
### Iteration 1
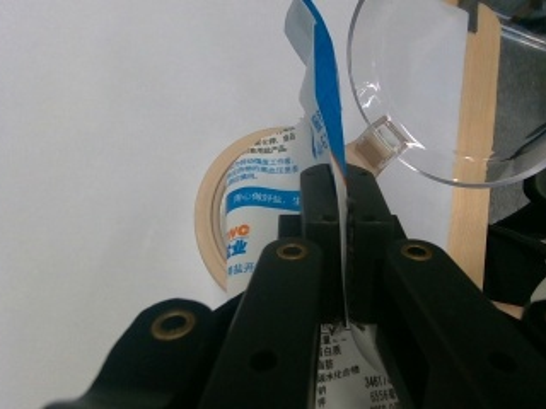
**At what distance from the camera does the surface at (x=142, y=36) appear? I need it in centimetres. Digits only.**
26.4

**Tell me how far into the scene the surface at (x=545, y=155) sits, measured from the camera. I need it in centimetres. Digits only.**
10.4

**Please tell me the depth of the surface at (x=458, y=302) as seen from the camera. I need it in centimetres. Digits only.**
6.1


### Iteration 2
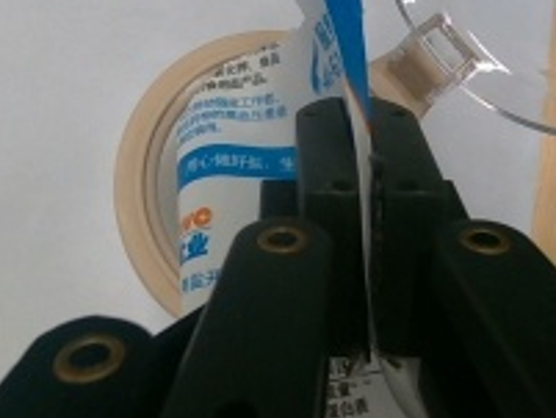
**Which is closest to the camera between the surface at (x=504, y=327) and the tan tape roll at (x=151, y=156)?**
surface at (x=504, y=327)

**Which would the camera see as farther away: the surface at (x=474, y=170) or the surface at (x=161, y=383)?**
surface at (x=474, y=170)

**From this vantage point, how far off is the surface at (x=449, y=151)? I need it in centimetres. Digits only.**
25.7

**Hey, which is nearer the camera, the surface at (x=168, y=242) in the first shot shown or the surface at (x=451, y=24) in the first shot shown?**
surface at (x=168, y=242) in the first shot shown

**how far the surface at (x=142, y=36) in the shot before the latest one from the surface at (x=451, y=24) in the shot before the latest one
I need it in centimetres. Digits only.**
24.6


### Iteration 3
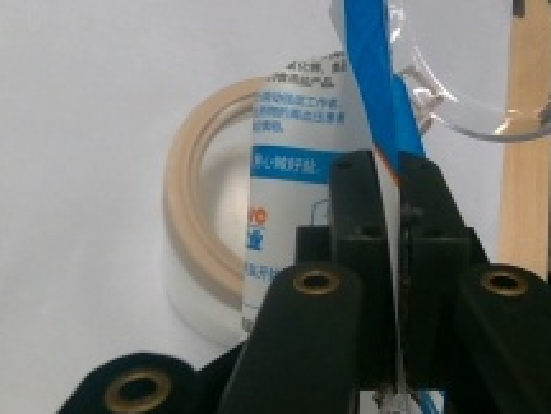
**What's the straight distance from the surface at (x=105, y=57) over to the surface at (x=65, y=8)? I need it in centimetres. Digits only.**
3.3

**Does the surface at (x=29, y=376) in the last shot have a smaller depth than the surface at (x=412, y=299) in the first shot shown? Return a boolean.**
false

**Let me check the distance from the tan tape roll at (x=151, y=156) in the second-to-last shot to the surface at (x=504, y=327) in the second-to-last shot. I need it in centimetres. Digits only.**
9.9

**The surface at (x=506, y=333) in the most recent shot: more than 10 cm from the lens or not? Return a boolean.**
false

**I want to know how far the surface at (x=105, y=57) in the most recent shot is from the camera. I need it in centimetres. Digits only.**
28.4

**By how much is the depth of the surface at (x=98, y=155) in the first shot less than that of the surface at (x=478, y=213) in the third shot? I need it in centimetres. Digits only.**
5.3

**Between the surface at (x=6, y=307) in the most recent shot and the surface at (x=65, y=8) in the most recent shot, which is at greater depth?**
surface at (x=65, y=8) in the most recent shot

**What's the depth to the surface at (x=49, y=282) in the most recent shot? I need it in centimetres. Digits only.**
24.1

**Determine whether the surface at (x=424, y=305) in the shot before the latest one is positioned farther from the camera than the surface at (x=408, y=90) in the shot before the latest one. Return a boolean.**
false

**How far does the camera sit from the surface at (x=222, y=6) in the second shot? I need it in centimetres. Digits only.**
24.7

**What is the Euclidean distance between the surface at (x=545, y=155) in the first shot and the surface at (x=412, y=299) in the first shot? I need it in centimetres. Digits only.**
7.7

